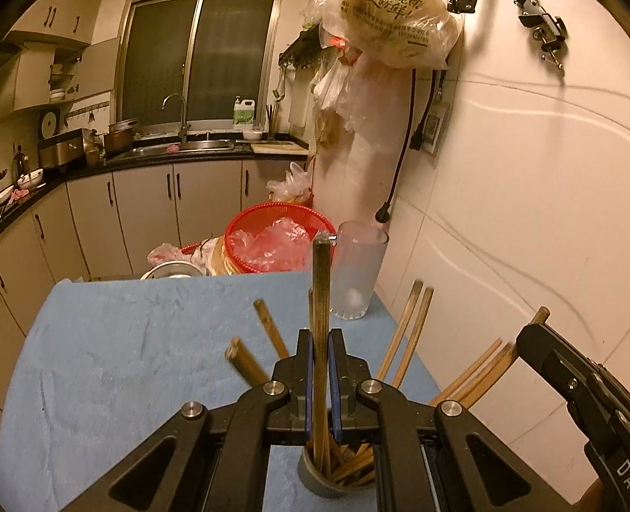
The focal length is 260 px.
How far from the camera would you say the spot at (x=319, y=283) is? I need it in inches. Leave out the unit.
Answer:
4.3
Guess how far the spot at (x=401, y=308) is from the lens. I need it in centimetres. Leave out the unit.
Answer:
60.0
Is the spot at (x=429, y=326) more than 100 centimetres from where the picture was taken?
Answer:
No
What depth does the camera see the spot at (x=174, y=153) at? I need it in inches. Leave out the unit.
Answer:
45.1
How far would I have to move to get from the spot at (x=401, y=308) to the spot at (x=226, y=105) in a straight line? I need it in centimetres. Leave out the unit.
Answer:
175.8
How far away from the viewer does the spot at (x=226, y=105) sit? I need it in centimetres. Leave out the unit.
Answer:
156.6
